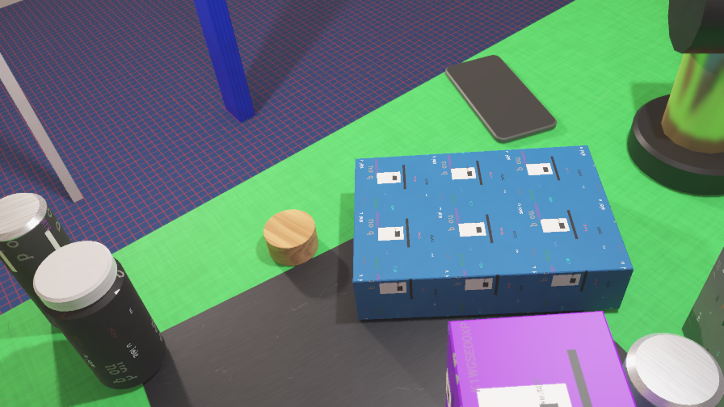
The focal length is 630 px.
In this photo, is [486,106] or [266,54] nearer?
[486,106]

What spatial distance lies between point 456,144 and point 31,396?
1.605 feet

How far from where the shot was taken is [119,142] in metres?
2.195

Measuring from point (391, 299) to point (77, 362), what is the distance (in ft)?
0.932

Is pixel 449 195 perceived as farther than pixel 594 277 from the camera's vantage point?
Yes

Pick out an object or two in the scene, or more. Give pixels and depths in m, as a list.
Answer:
- jar (100, 313): 0.461 m
- phone (500, 98): 0.757 m
- cylinder (291, 237): 0.603 m
- box (485, 235): 0.546 m

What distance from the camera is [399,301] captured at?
54.3 cm

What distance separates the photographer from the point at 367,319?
56.3 centimetres

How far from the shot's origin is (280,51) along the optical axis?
8.254 ft

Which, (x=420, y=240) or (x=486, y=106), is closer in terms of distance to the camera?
(x=420, y=240)

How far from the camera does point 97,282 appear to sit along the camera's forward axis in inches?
17.75

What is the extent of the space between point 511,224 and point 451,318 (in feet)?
0.323

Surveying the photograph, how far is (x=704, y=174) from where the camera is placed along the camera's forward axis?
612 mm

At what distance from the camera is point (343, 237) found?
0.636 m

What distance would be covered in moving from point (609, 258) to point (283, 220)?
0.300m

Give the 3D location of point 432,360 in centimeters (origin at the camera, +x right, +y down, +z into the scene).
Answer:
(5.9, 13.2, 53.1)

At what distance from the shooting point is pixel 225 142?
2.147 m

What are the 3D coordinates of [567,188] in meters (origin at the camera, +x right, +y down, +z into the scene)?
(0.188, -0.014, 0.577)
